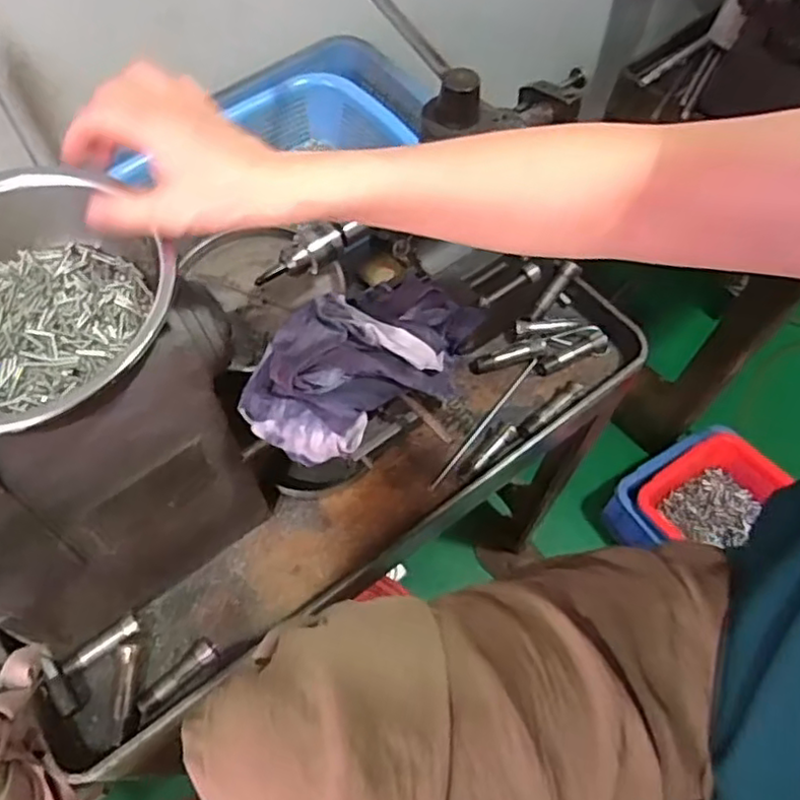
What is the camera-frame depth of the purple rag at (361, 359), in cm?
48.1
